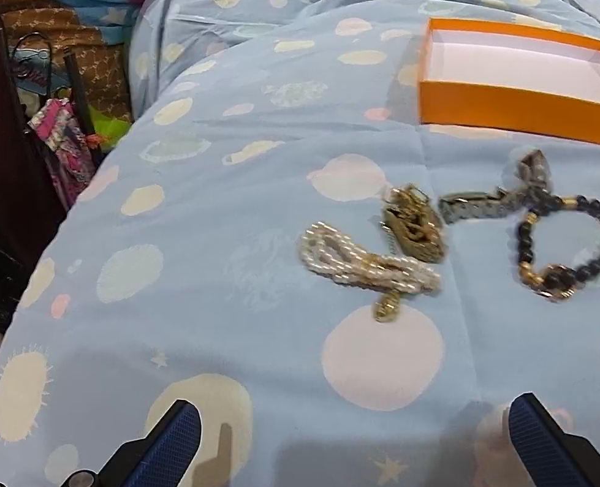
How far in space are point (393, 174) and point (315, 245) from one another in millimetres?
66

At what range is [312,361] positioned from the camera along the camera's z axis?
0.14 m

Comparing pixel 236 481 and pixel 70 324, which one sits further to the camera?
pixel 70 324

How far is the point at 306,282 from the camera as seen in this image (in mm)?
169

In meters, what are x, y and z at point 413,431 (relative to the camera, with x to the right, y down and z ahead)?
(0.038, 0.064, 0.112)

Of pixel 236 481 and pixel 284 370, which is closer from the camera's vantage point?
pixel 236 481

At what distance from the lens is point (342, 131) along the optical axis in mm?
251

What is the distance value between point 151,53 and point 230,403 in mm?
622

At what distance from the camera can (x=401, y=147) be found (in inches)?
8.77

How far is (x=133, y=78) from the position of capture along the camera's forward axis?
604mm

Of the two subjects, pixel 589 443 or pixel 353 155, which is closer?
pixel 589 443

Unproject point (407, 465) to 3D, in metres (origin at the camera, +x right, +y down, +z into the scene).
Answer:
(0.034, 0.073, 0.105)

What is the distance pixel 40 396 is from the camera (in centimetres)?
16.2

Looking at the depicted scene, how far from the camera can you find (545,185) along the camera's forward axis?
16.4cm

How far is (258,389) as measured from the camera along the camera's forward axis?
0.14m

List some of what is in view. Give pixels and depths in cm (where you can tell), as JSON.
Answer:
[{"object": "empty orange box", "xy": [548, 109], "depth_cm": 19.3}, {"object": "gold watch", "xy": [413, 231], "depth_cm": 16.7}, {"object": "silver watch", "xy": [499, 198], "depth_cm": 17.0}, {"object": "black bead bracelet", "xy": [566, 253]}, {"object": "pearl bracelet", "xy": [367, 265]}]

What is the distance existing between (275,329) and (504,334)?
9.4 centimetres

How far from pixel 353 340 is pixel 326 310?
19mm
